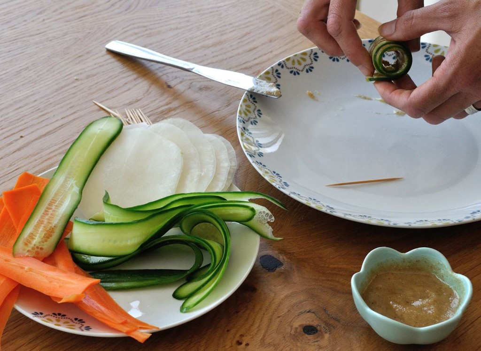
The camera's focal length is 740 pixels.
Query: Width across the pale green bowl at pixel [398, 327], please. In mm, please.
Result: Approximately 79 mm
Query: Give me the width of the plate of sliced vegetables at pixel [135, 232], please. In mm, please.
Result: Approximately 204 mm
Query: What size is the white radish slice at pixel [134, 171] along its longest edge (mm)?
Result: Approximately 95 mm
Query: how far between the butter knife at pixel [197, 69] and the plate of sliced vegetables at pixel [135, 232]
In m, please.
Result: Approximately 0.311 m
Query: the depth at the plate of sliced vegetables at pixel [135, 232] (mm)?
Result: Approximately 545 mm
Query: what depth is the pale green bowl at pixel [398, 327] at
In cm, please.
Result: Approximately 48.6 cm
